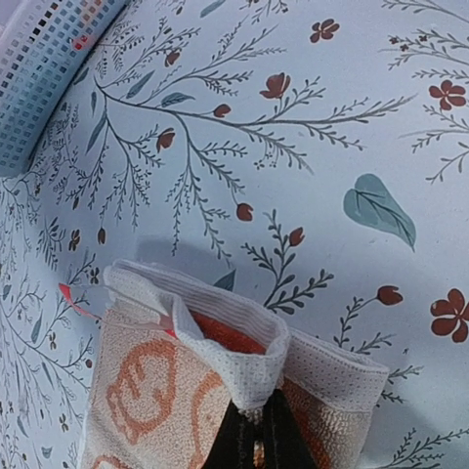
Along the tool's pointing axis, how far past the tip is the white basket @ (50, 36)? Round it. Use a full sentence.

Projected onto the approach axis, the distance from the fingertips to the white basket @ (50, 36) comes to 26 centimetres.

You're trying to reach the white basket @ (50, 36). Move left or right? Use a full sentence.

In the photo, the white basket @ (50, 36) is found to the left of the gripper.

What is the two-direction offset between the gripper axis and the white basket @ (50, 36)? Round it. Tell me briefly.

Go 21 centimetres to the left and 16 centimetres up.

